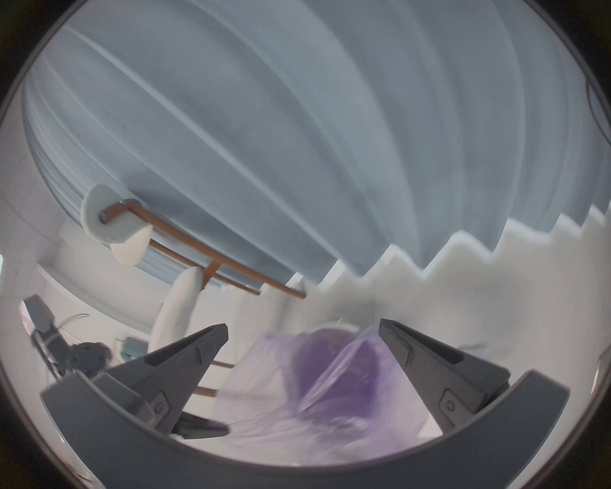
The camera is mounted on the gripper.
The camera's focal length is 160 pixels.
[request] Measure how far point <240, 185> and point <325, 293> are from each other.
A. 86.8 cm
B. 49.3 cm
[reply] B
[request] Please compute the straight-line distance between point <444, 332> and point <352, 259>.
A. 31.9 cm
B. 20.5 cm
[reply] A
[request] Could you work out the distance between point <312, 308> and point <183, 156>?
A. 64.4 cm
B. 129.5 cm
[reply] A
